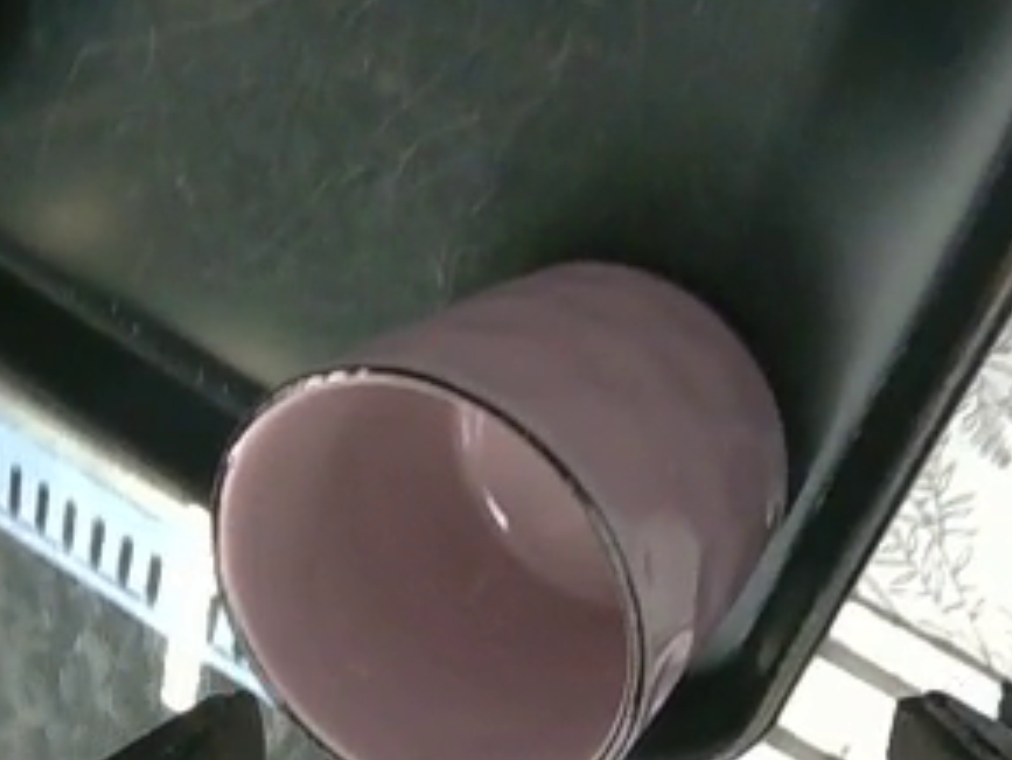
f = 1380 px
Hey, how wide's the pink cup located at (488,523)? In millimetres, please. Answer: Best guess: 112 millimetres.
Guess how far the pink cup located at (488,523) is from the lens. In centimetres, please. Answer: Depth: 32 centimetres.
